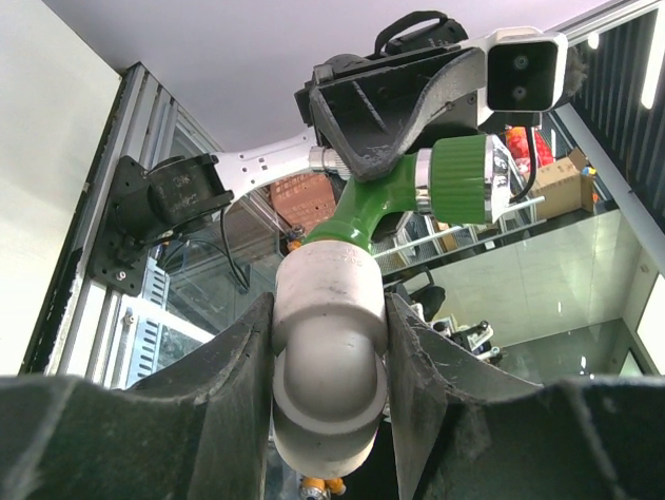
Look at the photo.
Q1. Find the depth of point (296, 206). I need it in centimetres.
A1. Roughly 97.8 cm.

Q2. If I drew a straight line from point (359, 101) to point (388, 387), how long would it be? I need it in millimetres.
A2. That's roughly 150 mm.

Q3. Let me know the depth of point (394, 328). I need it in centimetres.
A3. Depth: 11.9 cm.

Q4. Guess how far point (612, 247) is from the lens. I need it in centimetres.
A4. The depth is 403.2 cm.

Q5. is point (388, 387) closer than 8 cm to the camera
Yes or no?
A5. no

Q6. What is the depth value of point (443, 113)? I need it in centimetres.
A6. That's 24.8 cm.

